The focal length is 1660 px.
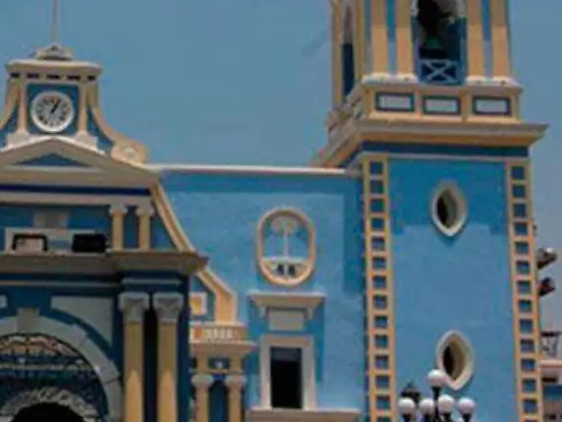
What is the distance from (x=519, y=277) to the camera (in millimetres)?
39947

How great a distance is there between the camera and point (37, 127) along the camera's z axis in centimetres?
3815

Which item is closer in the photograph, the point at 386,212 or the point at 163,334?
the point at 163,334

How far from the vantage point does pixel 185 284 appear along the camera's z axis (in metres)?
24.7

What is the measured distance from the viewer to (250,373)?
38630mm

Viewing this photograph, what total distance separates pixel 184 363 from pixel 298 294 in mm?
14806

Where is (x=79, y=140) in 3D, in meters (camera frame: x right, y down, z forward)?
(-4.64, -1.63, 38.09)

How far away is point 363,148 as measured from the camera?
1580 inches

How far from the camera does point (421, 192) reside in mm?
40096

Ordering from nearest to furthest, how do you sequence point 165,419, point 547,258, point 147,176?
point 165,419
point 147,176
point 547,258

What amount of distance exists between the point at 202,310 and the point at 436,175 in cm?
654

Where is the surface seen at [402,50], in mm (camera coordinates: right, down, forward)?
(2888, -3855, 40519)

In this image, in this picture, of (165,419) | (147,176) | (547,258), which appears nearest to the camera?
(165,419)

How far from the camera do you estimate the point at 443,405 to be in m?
27.5

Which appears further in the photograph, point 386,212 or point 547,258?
point 547,258

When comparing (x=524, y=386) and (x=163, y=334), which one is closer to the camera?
(x=163, y=334)

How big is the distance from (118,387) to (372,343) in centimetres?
1508

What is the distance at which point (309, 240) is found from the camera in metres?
40.1

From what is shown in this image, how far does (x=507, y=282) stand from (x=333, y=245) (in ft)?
13.4

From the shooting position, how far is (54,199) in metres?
37.4

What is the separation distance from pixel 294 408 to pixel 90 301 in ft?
47.7

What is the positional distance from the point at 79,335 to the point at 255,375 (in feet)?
47.1

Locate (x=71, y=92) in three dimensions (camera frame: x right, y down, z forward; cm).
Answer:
(-486, -274, 3843)
